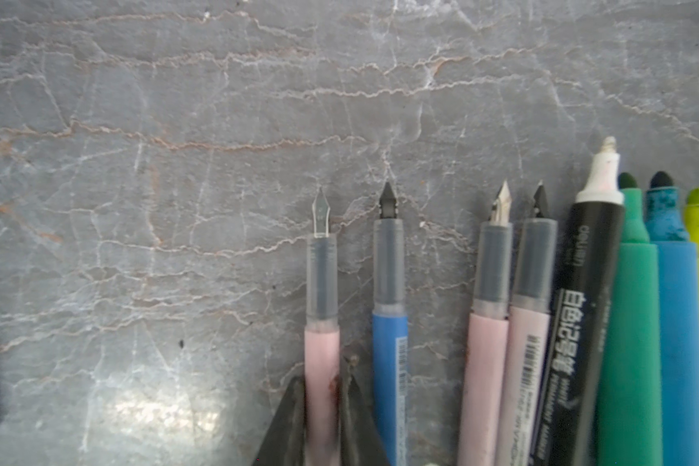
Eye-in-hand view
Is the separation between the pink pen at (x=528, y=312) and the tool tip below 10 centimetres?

yep

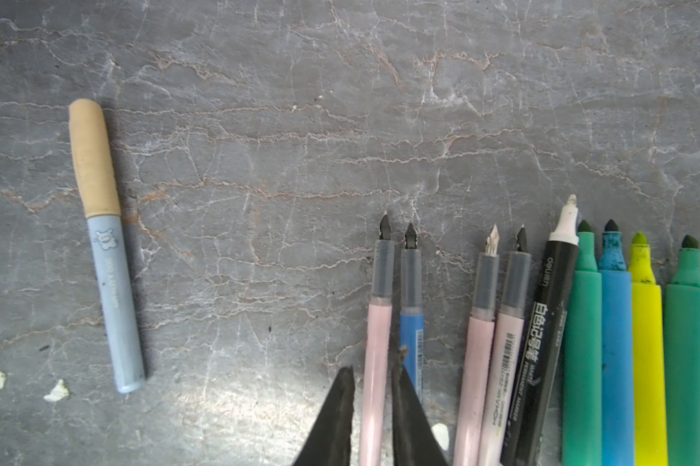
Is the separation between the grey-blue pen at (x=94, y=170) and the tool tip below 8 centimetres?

nope

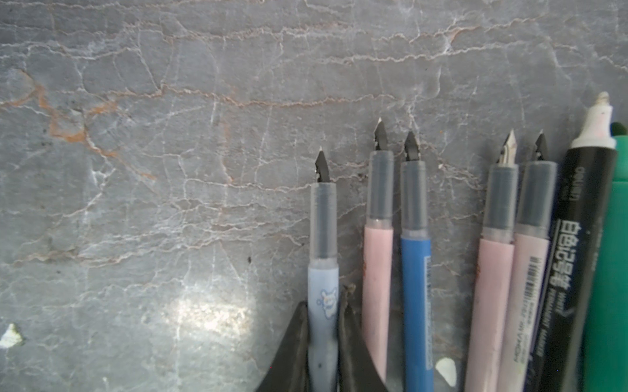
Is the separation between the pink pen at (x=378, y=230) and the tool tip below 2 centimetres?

nope

